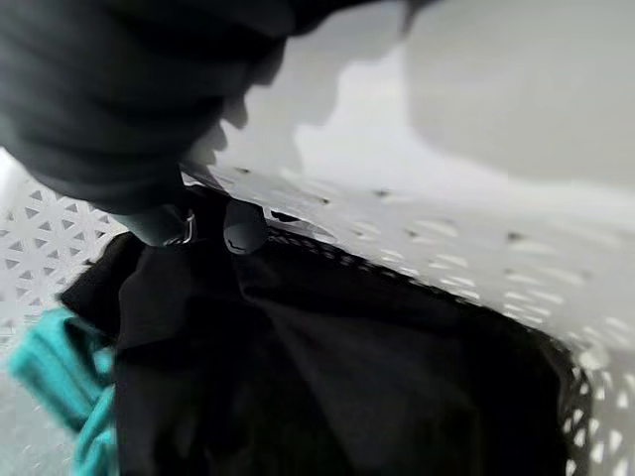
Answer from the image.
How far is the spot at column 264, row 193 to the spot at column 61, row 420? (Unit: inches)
6 inches
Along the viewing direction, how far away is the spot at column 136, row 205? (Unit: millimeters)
86 millimeters
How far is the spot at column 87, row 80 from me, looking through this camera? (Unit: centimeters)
5 centimeters
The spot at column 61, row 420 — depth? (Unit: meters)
0.14 meters
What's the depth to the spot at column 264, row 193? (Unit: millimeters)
82 millimeters
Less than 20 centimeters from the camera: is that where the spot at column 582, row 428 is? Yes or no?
yes
